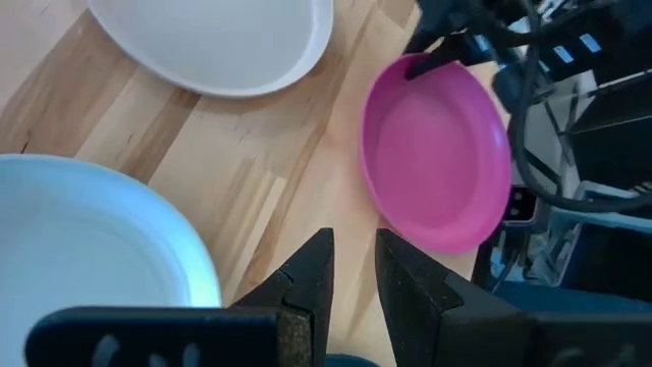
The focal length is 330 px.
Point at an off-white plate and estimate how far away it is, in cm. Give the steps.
Pixel: (229, 47)
Edges: (122, 48), (324, 48)
Size in pixels = 324 - 122 = 202 px
Real size ≈ 15.0 cm
Distance = focal length × real size / size in pixels = 330 × 15.0 / 202 = 24.5 cm
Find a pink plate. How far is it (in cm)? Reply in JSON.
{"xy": [435, 158], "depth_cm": 34.8}
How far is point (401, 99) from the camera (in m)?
0.335
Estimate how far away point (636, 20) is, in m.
0.179
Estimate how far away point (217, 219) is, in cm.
24.1
